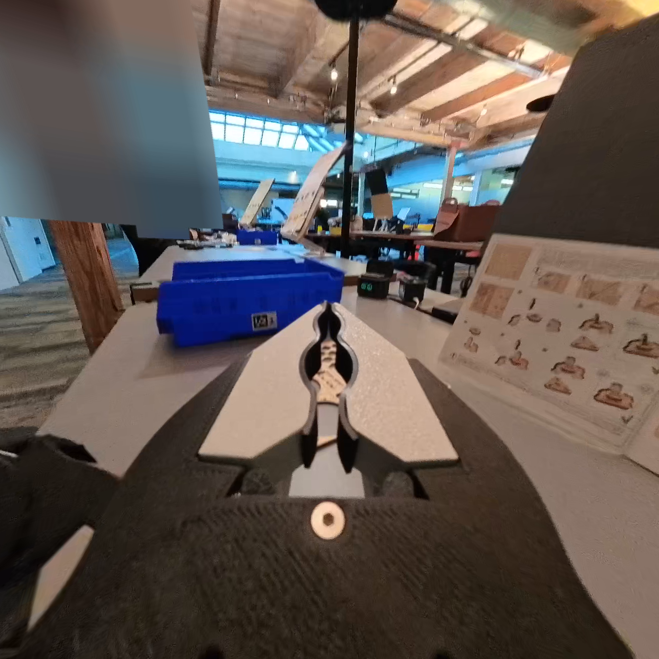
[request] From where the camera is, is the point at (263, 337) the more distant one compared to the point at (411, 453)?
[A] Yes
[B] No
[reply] [A]
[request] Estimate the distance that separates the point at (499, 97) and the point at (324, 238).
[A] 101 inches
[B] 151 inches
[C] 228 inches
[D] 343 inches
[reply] [B]
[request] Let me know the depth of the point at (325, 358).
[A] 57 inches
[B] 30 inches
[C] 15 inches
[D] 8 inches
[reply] [C]
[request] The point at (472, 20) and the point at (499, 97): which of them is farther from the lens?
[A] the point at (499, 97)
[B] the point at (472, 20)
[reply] [A]
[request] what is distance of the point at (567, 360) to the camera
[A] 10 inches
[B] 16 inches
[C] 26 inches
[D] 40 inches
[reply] [A]
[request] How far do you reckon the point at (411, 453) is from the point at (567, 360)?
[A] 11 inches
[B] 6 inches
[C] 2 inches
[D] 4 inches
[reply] [A]
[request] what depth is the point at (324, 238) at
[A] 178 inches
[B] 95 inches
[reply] [A]
